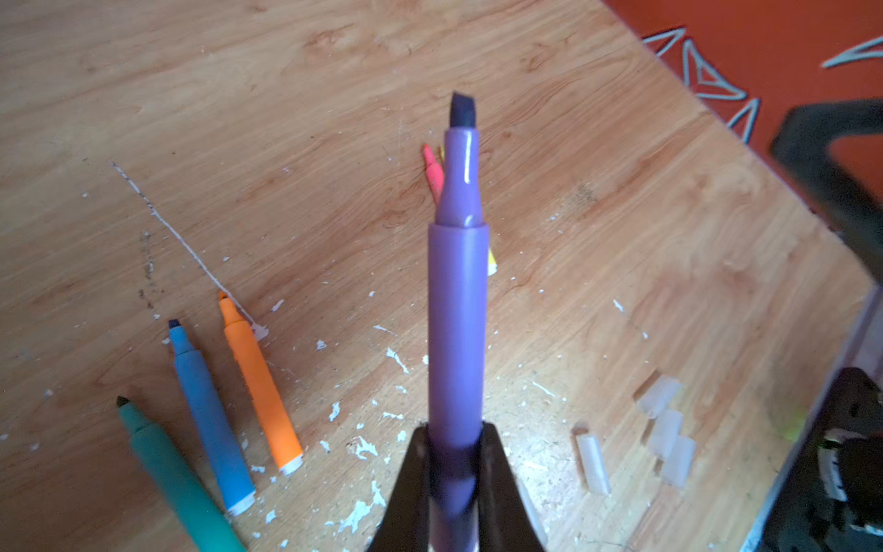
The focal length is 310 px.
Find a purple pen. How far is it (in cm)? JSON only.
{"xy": [458, 232], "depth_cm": 6.9}
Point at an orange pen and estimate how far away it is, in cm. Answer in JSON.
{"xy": [271, 411], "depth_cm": 20.2}
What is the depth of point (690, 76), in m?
0.460
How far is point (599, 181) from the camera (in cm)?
32.6
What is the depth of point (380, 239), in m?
0.263
